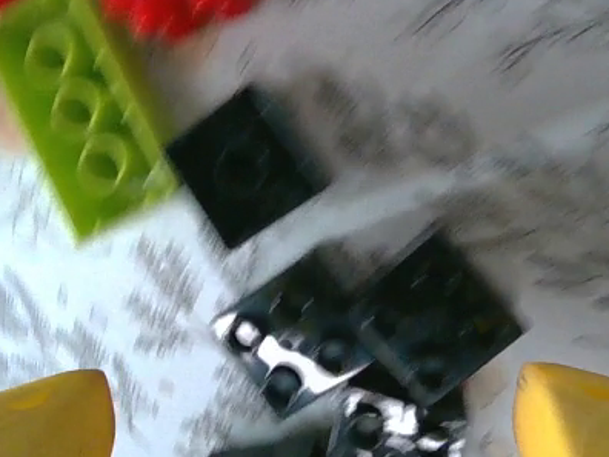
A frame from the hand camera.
Not the length, the width: how wide is the small black plastic brick at (245, 163) in centimeters? Reply in plain English. -> The real-world width of the small black plastic brick at (245, 163) is close to 2.9 cm.
What's the straight distance from the small black plastic brick at (245, 163) over to the long lime brick at (83, 102) in centimeters? Reply in plain English. -> From the small black plastic brick at (245, 163) to the long lime brick at (83, 102) it is 4.8 cm.
